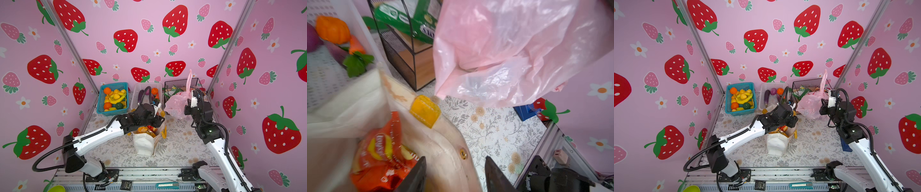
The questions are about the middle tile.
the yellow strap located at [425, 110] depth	15 centimetres
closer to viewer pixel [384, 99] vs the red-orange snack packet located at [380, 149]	the red-orange snack packet located at [380, 149]
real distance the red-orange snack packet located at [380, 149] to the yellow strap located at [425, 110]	8 centimetres
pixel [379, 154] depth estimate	15 centimetres
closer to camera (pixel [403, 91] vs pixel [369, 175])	pixel [403, 91]
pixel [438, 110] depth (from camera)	16 centimetres
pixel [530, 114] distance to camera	44 centimetres
